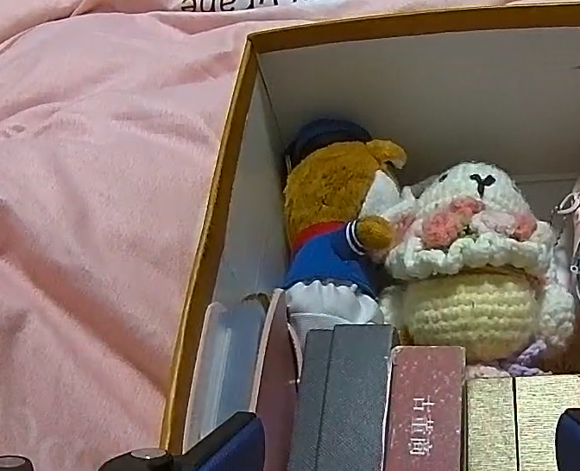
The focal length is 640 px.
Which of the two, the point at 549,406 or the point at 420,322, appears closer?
the point at 549,406

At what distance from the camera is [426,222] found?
0.800 feet

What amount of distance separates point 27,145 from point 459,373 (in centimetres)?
21.8

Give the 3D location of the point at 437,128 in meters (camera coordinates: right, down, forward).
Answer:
(0.074, -0.055, 0.318)

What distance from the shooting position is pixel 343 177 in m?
0.284

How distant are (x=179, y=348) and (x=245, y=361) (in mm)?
22

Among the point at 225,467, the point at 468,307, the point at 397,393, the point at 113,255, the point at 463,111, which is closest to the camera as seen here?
the point at 225,467

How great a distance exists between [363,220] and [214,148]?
0.302ft

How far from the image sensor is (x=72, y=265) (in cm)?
25.2

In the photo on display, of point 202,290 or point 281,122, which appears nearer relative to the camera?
point 202,290

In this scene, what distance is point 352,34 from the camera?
11.20 inches

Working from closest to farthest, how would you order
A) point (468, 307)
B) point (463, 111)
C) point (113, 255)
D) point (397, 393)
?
1. point (397, 393)
2. point (468, 307)
3. point (113, 255)
4. point (463, 111)

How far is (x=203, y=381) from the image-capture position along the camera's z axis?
19.7 cm

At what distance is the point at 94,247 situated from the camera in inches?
10.24

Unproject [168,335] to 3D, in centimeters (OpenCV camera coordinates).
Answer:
(-5.0, 4.0, 25.7)

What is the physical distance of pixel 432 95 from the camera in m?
0.303

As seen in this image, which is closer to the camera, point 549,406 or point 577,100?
point 549,406

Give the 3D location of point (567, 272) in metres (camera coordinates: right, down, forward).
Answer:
(0.124, 0.016, 0.270)

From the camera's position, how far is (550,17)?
262 millimetres

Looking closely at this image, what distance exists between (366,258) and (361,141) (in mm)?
74

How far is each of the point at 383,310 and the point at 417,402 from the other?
0.074 metres

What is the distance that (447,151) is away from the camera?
32.8 centimetres

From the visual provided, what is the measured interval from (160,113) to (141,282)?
10.7 cm
